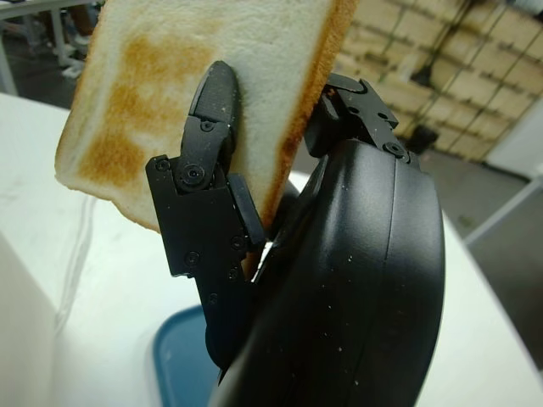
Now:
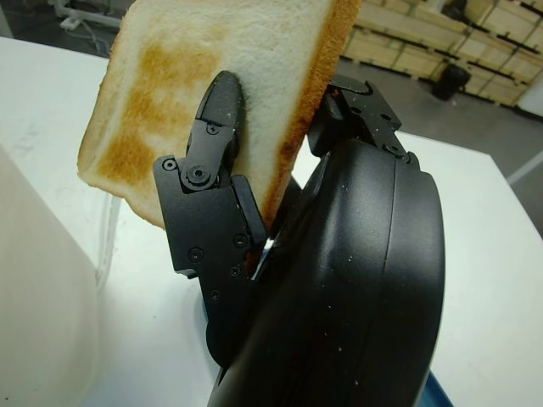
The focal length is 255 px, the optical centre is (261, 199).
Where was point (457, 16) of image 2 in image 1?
[424, 84]
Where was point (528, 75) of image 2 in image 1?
[493, 133]
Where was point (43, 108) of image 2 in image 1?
[32, 160]
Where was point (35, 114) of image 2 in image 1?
[23, 166]
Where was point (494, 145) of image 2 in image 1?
[465, 197]
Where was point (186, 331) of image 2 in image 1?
[134, 376]
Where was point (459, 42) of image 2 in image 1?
[427, 106]
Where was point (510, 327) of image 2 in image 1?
[453, 378]
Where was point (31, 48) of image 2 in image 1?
[29, 106]
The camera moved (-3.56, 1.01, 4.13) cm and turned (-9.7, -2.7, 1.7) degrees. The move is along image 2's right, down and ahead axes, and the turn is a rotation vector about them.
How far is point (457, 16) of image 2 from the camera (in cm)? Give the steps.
In image 1: (424, 84)
Lens distortion: too large to triangulate
Estimated depth ≈ 255.0 cm
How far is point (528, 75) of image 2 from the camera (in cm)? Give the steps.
In image 1: (493, 133)
Lens distortion: too large to triangulate
Estimated depth ≈ 276.8 cm
